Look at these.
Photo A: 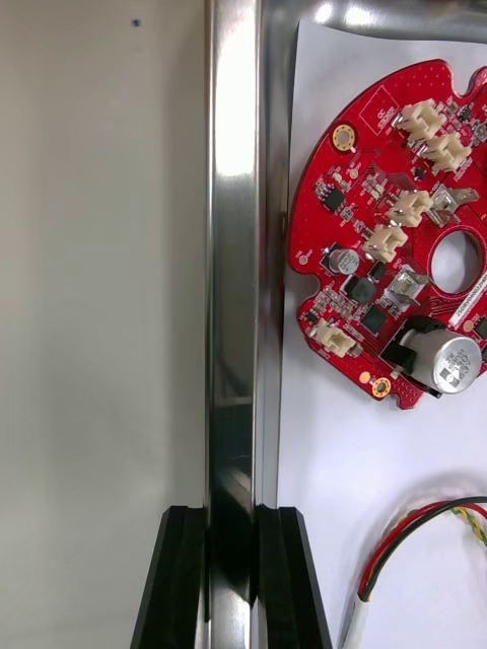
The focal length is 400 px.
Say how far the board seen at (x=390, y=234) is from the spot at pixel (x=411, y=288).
0.7 inches

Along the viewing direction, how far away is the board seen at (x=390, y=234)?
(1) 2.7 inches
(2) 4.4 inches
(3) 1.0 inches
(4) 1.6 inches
(2)

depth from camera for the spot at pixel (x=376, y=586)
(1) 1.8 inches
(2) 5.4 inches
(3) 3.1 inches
(2)

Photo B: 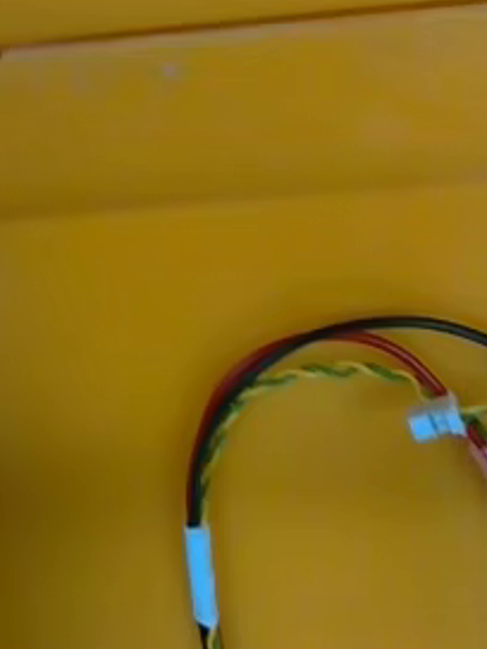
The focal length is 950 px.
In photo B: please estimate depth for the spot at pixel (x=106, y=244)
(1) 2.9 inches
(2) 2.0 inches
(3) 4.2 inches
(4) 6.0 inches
(4)

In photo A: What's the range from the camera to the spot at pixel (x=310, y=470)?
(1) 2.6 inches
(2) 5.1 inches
(2)

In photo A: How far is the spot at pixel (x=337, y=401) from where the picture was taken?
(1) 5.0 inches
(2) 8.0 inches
(1)

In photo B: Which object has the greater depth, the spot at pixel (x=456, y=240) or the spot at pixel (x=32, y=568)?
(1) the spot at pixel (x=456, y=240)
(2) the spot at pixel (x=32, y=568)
(2)

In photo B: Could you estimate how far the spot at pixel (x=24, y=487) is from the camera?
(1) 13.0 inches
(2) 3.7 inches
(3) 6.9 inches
(3)

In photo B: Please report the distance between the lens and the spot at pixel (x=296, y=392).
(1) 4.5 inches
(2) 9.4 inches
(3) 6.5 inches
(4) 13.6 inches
(3)

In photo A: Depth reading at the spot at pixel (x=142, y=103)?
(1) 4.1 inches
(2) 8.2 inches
(1)

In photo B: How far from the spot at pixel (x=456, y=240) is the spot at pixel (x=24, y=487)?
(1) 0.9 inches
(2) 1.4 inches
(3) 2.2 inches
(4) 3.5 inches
(4)

